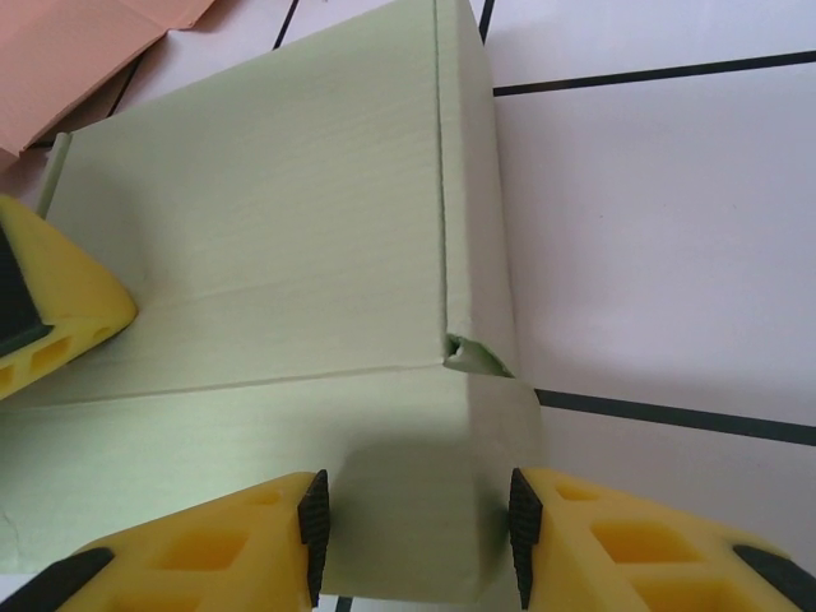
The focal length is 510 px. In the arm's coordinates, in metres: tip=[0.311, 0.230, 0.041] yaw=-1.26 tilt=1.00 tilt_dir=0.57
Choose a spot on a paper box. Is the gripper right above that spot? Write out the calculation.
Paper box: at (293, 211)
Where the gripper would land: (418, 497)
Error right in the image: about -0.029 m
Error up in the image: about 0.068 m
Image right, in the arm's axes = (cos(yaw), sin(yaw)) = (cos(-1.26), sin(-1.26)) = (0.306, -0.952)
Image up, in the arm's axes = (-sin(yaw), cos(yaw)) = (0.952, 0.306)
Move = error right * image right + error up * image up = -0.029 * (0.306, -0.952) + 0.068 * (0.952, 0.306) = (0.056, 0.048) m
Goal = tip + move = (0.311, 0.230) + (0.056, 0.048) = (0.367, 0.278) m
Distance to move = sqrt(0.056^2 + 0.048^2) = 0.074 m
Lined up (within 0.02 m)? 0.074 >= 0.02, so no
